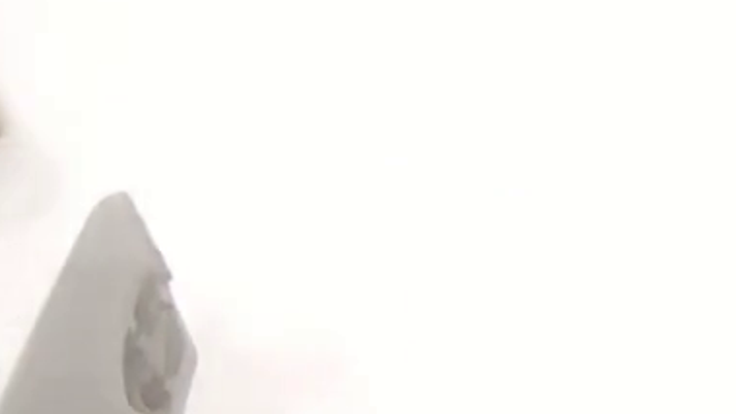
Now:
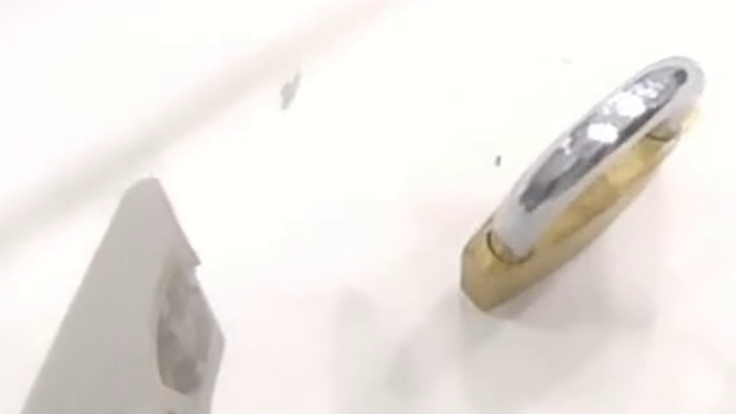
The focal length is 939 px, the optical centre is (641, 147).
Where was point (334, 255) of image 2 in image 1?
out of view
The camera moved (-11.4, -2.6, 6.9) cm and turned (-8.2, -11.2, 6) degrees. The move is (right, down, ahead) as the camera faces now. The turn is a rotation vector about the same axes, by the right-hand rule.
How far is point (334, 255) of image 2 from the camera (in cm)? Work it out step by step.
In image 1: out of view, so can't triangulate
Depth by eye ≈ 17.1 cm
